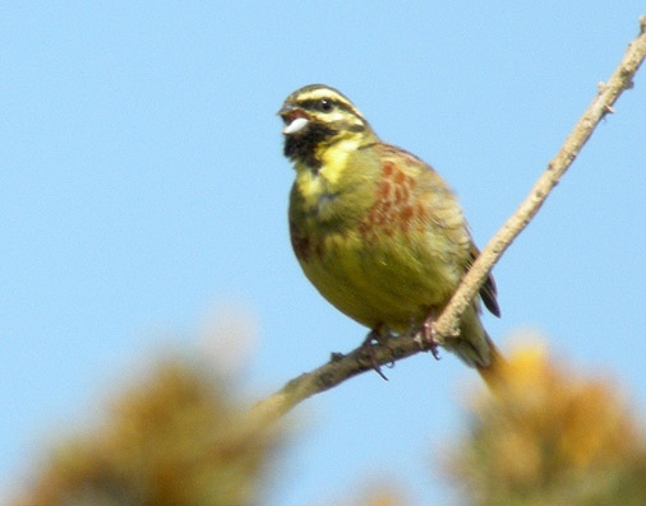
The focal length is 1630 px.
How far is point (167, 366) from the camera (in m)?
0.31
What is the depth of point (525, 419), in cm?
33.1
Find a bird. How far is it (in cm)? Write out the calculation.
Position in the image: (378, 227)
Edge pixels: (289, 97), (488, 383)
Span in pixels = √((488 − 289)² + (383 − 97)²) = 348 px
Actual span ≈ 13.3 cm
Distance = focal length × actual span ÷ span in pixels = 1630 × 13.3 ÷ 348 = 62.3 cm
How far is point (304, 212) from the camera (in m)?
0.63
